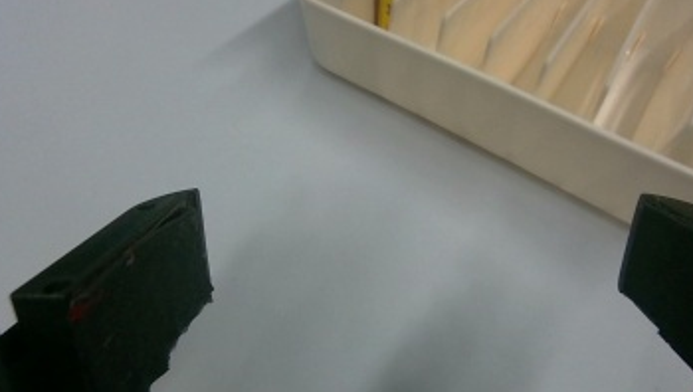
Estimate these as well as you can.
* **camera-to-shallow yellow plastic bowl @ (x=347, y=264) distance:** Not in the image
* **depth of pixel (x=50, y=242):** 7.7 inches
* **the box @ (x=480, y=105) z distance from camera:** 7.3 inches
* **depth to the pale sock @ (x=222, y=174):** No pale sock in this image
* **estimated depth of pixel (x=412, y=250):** 7.4 inches
